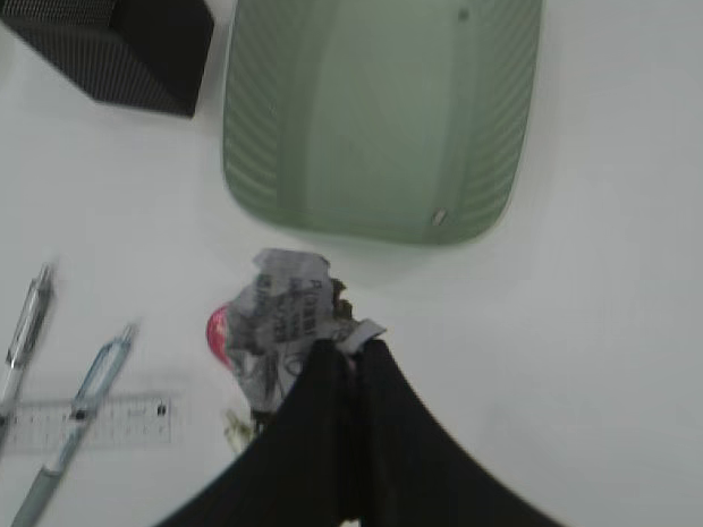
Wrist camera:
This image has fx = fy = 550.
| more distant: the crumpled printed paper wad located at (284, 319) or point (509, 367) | point (509, 367) |
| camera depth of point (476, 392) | 34.8cm |
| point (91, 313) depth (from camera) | 36.5cm |
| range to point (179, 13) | 33.2cm |
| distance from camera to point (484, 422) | 34.6cm |
